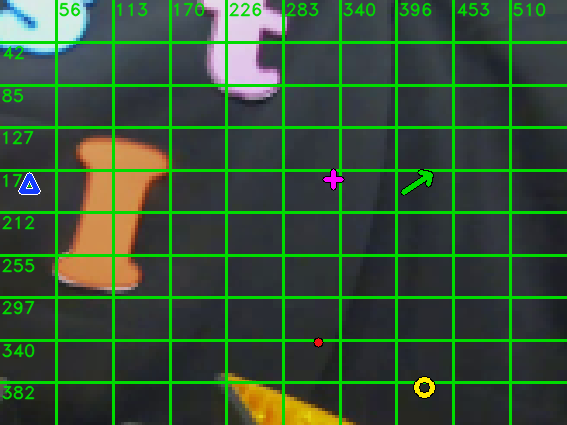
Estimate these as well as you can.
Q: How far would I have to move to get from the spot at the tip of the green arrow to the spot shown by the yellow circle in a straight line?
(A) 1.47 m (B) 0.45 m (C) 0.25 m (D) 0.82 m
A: (B) 0.45 m
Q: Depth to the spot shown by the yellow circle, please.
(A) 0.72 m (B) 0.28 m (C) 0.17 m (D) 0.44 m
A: (A) 0.72 m
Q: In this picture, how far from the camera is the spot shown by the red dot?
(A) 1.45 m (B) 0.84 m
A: (B) 0.84 m
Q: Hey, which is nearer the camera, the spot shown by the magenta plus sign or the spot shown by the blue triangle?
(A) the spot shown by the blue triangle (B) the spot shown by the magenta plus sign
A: (A) the spot shown by the blue triangle
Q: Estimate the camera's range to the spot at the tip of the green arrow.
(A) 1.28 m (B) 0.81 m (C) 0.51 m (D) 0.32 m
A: (B) 0.81 m
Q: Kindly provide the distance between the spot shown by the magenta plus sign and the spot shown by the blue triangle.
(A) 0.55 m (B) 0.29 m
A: (A) 0.55 m
